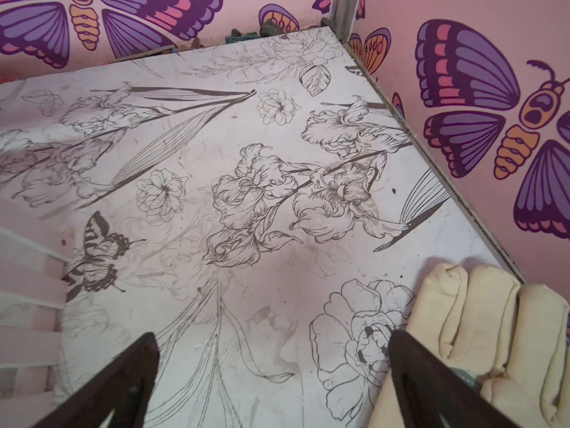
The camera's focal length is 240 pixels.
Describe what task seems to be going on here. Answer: The gripper seems to be reaching toward the cream, padded item at the lower right, perhaps to pick it up.
For this image, determine the depth of the cream glove at (493, 333). Round it. Answer: About 19 cm
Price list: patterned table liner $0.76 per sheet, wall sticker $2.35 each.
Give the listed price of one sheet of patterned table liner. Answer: $0.76 per sheet
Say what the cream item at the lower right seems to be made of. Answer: It seems to be made of soft fabric or a similar padded material.
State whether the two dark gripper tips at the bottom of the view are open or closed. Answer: They are open, with a wide gap between them.
